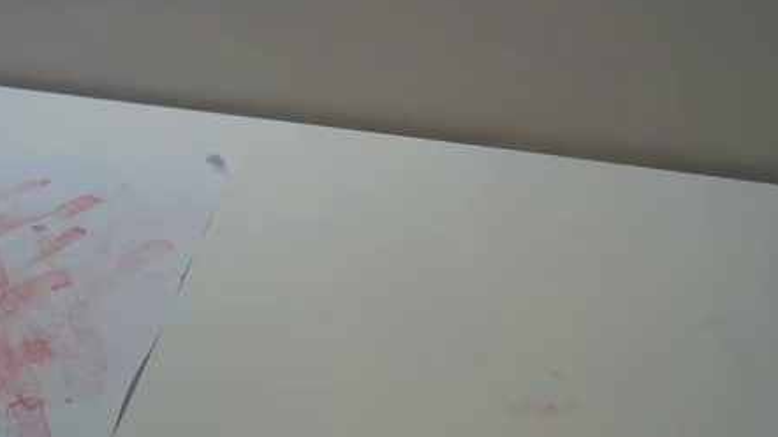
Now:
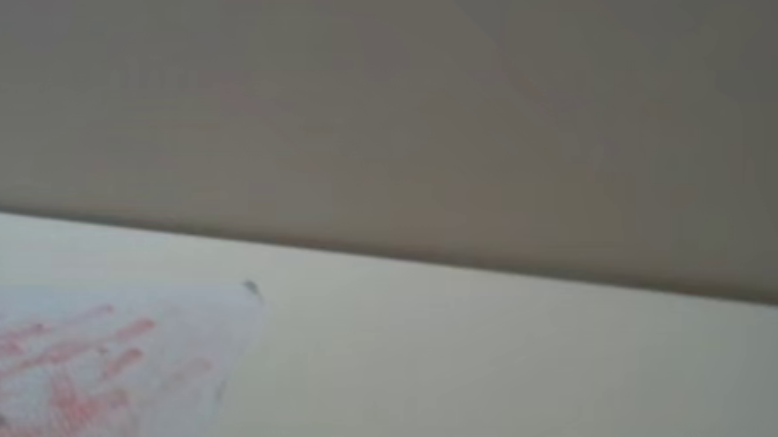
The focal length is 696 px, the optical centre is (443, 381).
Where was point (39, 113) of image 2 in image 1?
out of view
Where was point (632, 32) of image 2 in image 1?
out of view
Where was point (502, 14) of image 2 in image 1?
out of view
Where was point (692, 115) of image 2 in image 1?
out of view
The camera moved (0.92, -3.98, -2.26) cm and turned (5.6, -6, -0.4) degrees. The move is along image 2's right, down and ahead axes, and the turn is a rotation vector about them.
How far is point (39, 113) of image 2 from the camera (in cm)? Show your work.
In image 1: out of view, so can't triangulate
Depth by eye ≈ 44.2 cm
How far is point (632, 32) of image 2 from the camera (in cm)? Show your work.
In image 1: out of view, so can't triangulate
Depth by eye ≈ 30.9 cm
